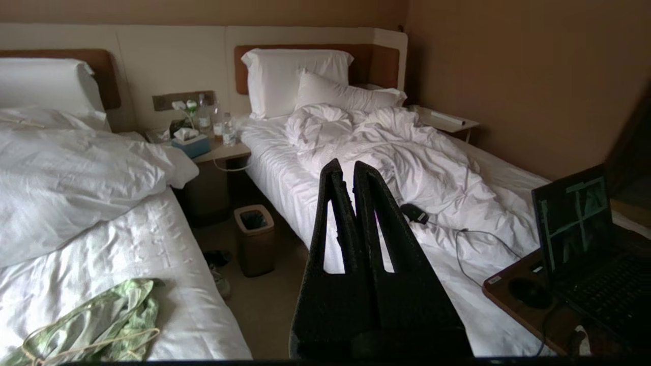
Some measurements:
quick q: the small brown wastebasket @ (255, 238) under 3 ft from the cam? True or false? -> False.
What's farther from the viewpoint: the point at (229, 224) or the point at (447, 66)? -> The point at (447, 66).
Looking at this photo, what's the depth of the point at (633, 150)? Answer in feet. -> 6.8 ft.
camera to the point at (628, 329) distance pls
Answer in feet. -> 2.1 ft.
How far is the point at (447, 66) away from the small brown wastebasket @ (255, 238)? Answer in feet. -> 6.6 ft.
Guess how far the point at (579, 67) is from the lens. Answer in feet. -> 6.2 ft.
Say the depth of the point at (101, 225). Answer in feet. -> 3.6 ft.
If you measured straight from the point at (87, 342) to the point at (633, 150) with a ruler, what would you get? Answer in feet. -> 9.5 ft.
